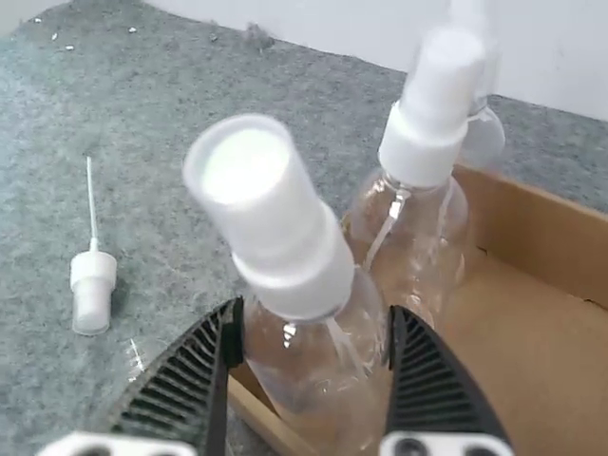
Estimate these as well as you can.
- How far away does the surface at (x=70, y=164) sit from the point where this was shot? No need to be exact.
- About 0.32 m
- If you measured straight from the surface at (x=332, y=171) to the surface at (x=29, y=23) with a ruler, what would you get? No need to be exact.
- About 0.44 m
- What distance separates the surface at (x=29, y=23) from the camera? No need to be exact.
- About 0.49 m
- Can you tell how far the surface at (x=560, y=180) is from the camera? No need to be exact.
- About 0.27 m
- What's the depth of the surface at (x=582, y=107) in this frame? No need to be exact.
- About 0.31 m
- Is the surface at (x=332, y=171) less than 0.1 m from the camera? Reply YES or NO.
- NO
